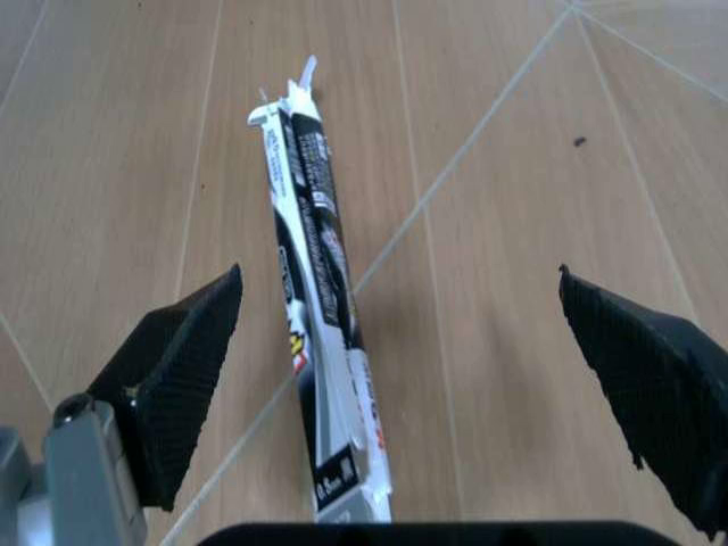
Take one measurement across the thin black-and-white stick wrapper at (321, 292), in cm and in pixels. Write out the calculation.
Actual size ≈ 3.2 cm
Edges: (284, 299), (349, 288)
Size in pixels = √((349 - 284)² + (299 - 288)²) = 66 px
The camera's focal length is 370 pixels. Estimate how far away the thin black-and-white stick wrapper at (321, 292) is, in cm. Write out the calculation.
Depth = focal length · actual size / size in pixels = 370 · 3.2 / 66 = 17.9 cm
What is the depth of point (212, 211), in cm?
23.0
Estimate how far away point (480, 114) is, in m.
0.26
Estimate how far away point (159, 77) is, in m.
0.27
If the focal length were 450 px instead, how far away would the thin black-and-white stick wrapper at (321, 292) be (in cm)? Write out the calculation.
Depth = focal length · actual size / size in pixels = 450 · 3.2 / 66 = 21.8 cm
